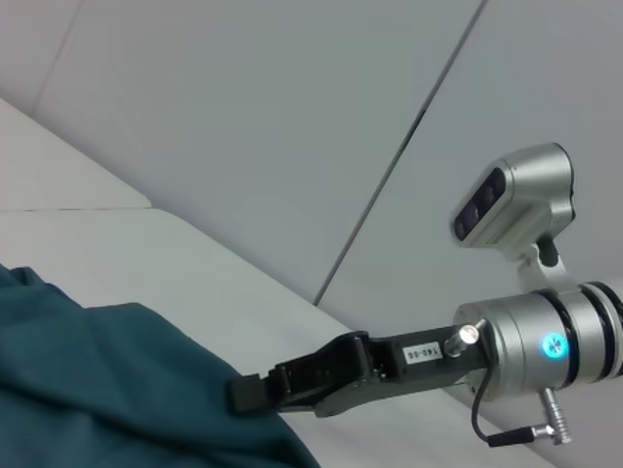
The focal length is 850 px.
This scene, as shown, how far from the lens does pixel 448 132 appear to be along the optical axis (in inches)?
30.98

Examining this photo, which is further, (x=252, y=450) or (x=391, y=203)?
(x=391, y=203)

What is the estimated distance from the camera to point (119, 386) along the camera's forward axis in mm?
437

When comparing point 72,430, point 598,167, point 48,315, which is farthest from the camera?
point 598,167

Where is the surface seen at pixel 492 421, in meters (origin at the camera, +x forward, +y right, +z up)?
(0.784, 0.162, -0.169)

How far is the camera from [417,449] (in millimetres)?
629

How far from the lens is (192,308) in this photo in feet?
2.127

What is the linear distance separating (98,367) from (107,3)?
1.847 ft

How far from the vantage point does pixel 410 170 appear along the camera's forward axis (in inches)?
31.49

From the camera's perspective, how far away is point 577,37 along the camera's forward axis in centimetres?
74.6

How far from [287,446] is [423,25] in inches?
18.59

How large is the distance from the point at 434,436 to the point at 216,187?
1.120 feet

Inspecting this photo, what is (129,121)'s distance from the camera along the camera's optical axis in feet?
2.933

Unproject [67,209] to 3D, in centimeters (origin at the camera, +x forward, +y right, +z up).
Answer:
(70.9, -20.5, 2.1)

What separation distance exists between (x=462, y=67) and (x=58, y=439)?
523 millimetres

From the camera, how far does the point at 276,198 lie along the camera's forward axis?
2.770 ft

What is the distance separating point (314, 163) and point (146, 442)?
1.468 ft

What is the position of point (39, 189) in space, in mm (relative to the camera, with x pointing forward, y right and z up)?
(717, -231, 38)

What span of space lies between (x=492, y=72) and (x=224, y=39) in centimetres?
26.6

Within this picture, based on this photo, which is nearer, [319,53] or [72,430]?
[72,430]

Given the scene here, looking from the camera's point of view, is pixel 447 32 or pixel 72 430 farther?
pixel 447 32

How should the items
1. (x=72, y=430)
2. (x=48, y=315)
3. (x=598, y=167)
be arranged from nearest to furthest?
(x=72, y=430) → (x=48, y=315) → (x=598, y=167)

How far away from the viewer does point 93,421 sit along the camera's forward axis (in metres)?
0.423
